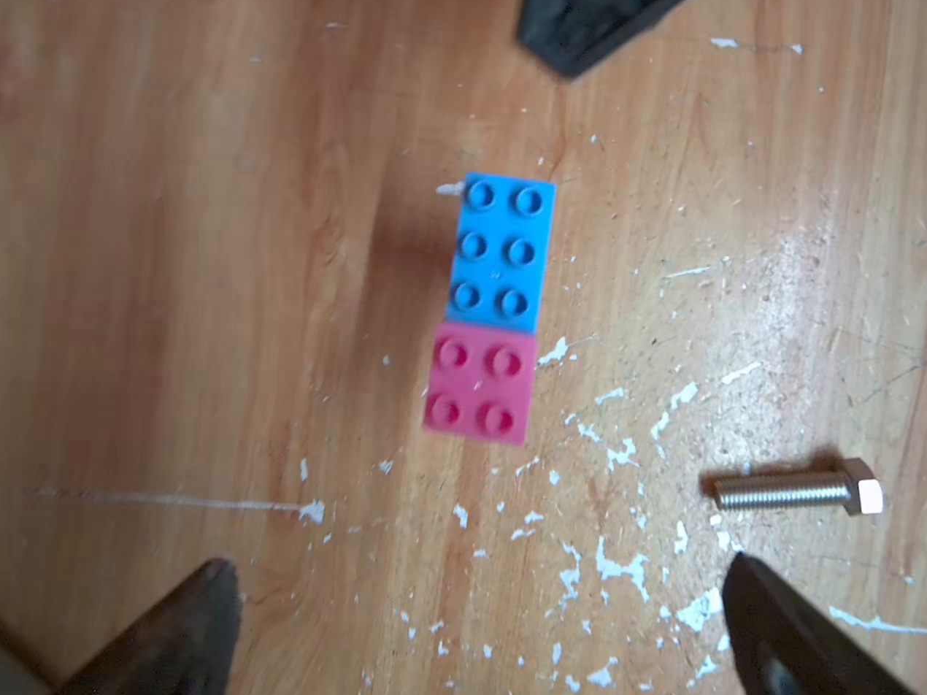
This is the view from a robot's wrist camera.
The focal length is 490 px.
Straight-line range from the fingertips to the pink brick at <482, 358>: 6.4 cm.
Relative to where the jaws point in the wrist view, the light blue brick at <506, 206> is 4.2 cm up.
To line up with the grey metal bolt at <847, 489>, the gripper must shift right.
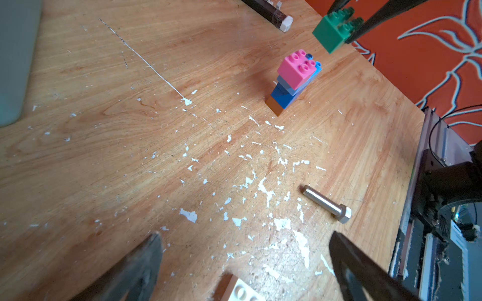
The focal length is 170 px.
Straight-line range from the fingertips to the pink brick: 20.0 cm.
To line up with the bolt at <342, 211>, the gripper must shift right.
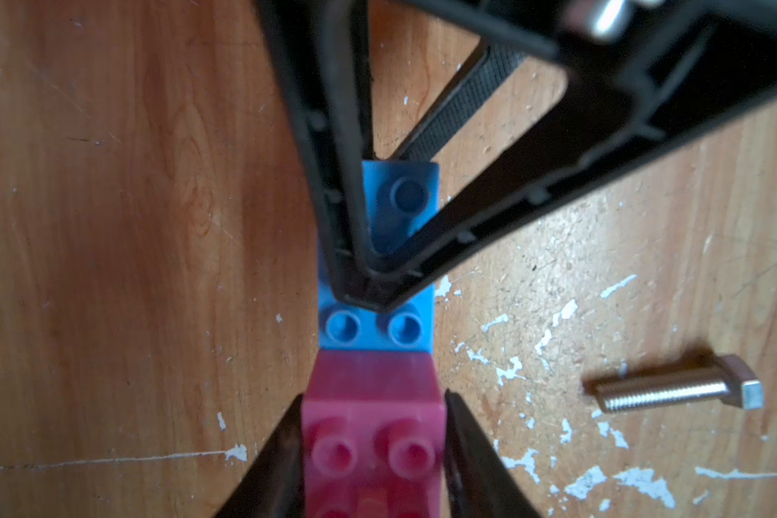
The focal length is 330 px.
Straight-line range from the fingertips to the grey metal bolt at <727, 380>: 18.0 cm.
